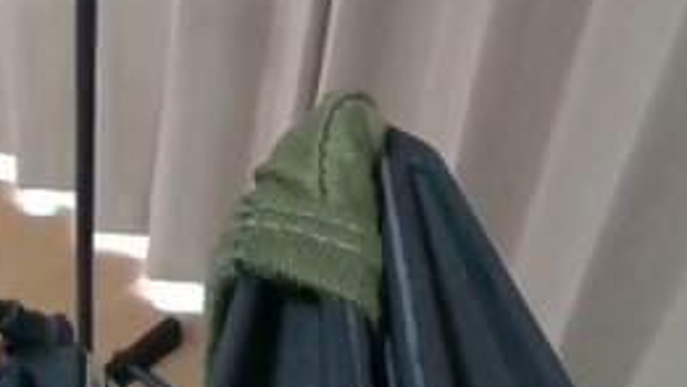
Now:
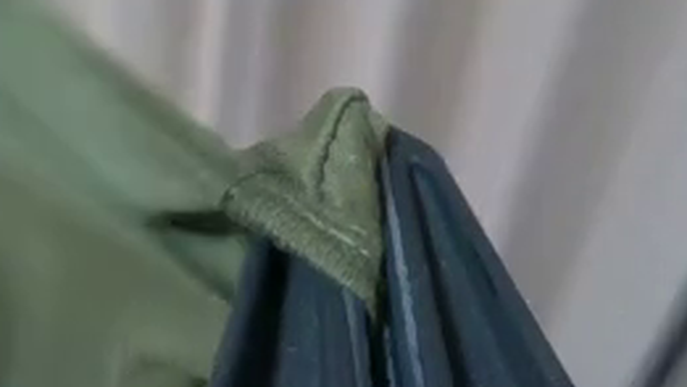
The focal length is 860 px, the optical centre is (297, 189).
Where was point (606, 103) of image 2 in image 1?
out of view
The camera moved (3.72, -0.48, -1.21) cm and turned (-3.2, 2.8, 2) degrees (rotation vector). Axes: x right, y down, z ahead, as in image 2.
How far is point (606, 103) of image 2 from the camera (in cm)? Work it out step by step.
Match in image 1: out of view, so can't triangulate
Depth by eye: about 83.1 cm
